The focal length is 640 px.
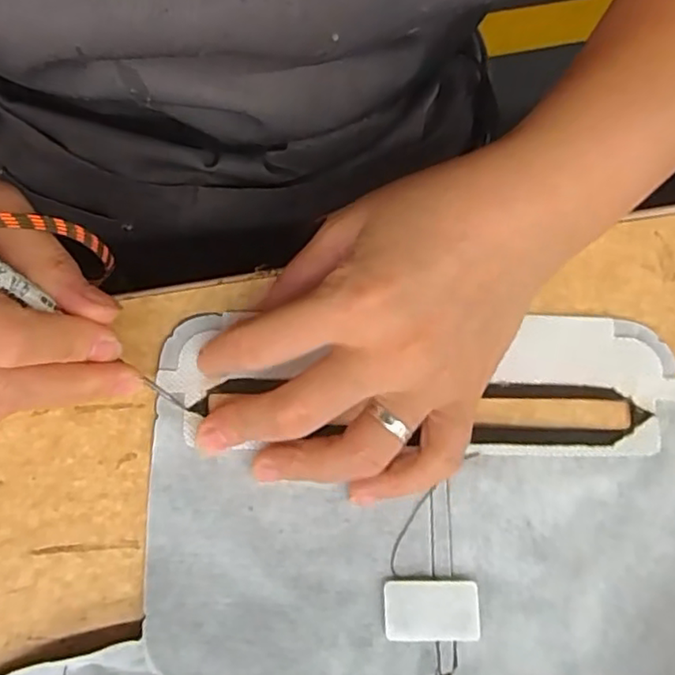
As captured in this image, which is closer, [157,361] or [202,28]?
[202,28]

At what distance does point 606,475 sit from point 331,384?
0.115 m

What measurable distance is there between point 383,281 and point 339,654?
0.128 metres

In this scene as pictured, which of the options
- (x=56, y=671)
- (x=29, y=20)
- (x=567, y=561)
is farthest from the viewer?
(x=567, y=561)

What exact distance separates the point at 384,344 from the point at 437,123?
0.669 ft

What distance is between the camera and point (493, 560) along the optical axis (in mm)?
238

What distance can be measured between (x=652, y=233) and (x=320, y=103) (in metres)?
0.146

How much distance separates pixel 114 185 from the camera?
319 mm

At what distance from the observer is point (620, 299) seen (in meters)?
0.257

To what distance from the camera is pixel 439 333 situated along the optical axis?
0.692ft

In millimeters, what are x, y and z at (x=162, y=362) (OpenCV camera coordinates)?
(-67, 10, 238)

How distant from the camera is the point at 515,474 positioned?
0.791ft

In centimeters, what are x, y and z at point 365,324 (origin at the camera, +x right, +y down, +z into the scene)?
(0.9, -0.4, 20.0)

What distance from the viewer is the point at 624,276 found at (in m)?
0.260

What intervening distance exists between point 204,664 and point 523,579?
114mm

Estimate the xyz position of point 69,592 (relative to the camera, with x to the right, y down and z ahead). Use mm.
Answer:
(-95, 90, 225)

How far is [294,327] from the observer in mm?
202

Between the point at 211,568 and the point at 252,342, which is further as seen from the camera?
the point at 211,568

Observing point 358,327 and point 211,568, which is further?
point 211,568

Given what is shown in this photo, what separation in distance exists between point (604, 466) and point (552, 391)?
3.2 centimetres

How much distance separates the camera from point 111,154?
313 millimetres

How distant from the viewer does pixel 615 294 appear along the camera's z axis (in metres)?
0.257

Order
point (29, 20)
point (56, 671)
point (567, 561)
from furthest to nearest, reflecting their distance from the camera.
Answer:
point (567, 561) → point (56, 671) → point (29, 20)
